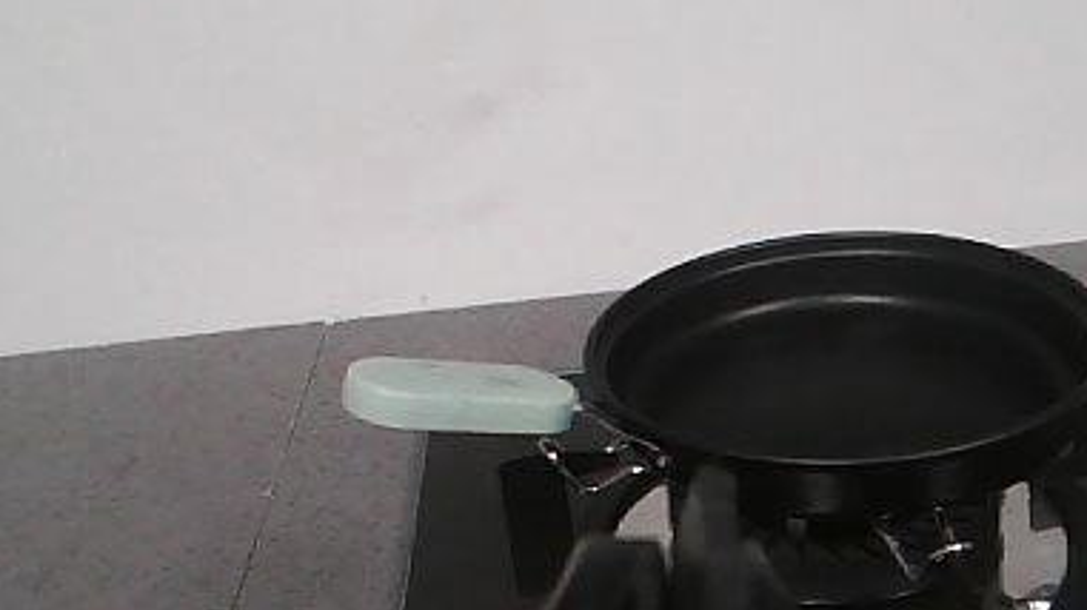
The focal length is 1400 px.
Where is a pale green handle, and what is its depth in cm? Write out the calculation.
Location: (392, 391)
Edges: (343, 390), (577, 404)
Span in the image = sqrt((577 - 343)^2 + (404 - 390)^2) = 234 px
Actual span: about 5.2 cm
Depth = focal length * actual span / span in the image = 1400 * 5.2 / 234 = 31.1 cm
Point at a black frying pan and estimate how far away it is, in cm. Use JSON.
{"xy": [863, 371], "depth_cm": 47.7}
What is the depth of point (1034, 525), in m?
0.469
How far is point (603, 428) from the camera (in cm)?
45.2
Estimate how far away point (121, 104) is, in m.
0.660
